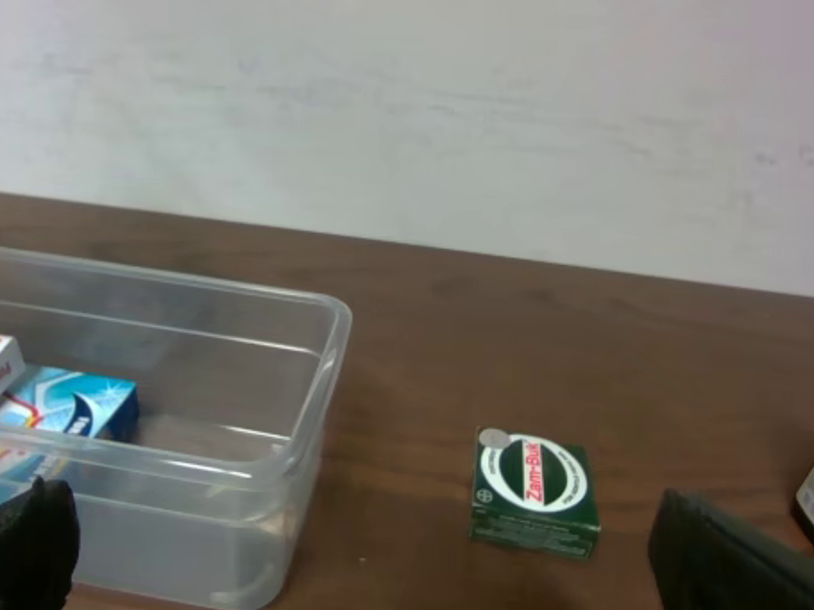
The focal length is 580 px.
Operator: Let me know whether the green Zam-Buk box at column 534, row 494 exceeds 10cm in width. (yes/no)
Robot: No
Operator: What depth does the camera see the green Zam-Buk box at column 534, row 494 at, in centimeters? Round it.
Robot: 29
